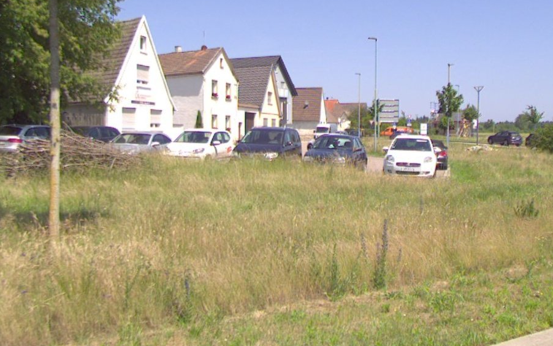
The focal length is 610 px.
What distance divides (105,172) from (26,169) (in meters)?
1.54

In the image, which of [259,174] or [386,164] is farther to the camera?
[386,164]

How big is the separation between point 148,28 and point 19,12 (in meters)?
17.0

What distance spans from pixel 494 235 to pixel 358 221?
176 centimetres

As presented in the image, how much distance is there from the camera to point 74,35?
26.1 metres

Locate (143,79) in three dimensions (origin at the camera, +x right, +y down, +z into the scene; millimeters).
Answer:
(-8364, -5692, 38645)

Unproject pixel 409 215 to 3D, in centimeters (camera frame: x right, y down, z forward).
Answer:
(206, 63, 932)

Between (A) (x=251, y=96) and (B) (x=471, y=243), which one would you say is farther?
(A) (x=251, y=96)

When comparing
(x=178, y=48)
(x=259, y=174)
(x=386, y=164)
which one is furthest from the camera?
(x=178, y=48)

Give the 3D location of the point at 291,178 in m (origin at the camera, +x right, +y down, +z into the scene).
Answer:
(0.37, 0.13, 14.55)

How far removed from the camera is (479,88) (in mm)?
48591

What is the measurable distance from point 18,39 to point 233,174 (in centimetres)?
1215

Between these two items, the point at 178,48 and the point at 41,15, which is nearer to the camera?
the point at 41,15

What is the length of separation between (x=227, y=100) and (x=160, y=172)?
127 ft

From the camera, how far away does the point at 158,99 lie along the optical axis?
4033 centimetres

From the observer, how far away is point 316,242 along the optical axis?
668 cm

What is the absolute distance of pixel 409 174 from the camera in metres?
16.3

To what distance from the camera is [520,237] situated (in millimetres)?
7635

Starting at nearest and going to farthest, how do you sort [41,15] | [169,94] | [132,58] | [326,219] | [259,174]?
1. [326,219]
2. [259,174]
3. [41,15]
4. [132,58]
5. [169,94]

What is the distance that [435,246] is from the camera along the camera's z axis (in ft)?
23.6

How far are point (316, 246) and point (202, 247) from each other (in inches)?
51.0

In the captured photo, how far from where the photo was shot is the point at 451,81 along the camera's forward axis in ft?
175

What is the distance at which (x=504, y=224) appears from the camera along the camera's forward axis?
30.0ft
